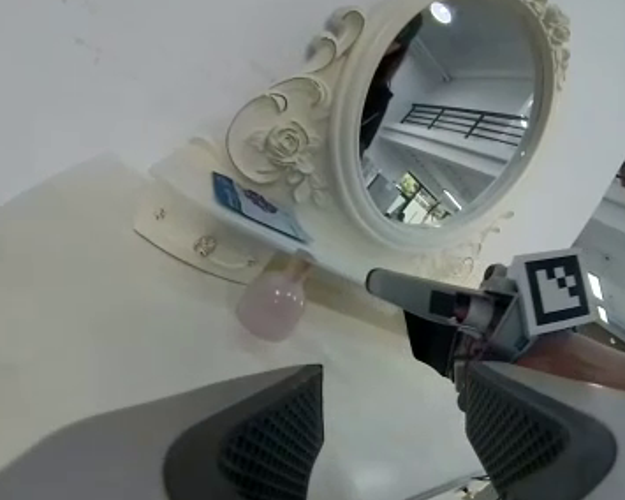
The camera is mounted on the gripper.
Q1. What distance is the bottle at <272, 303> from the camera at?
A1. 32.3cm

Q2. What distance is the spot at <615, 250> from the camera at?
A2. 184.1cm

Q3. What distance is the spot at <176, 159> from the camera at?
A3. 35.1cm

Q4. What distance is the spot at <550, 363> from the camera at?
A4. 15.3cm

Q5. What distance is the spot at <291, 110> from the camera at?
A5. 38.8cm

